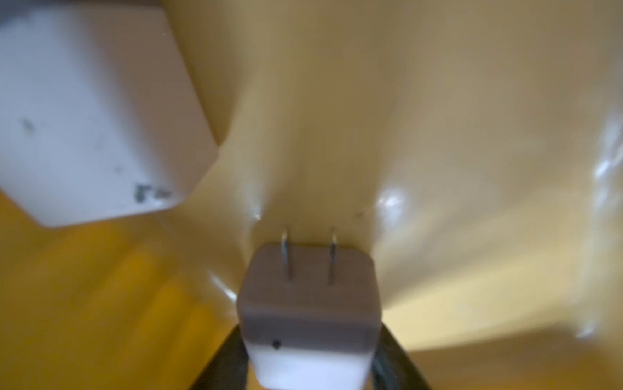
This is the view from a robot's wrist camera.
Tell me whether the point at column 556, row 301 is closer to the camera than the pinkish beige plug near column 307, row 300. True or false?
false
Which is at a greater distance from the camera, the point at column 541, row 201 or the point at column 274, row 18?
The point at column 541, row 201, it's more distant.
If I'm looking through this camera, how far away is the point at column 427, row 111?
Roughly 2.3 in.
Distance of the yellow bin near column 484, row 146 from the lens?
I'd say 2.5 in.
